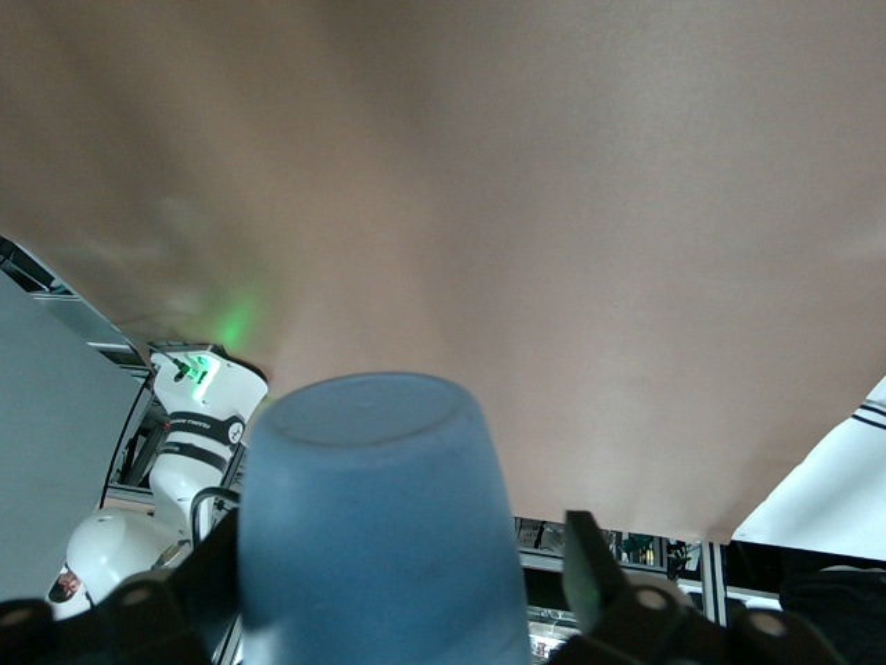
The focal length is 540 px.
Laterally, the cup at (374,527) lies away from the gripper tips by 0.2 inches left.
In the wrist view, the vertical jog that puts the tool tip in line with the cup at (374,527) is 1.0 inches up.
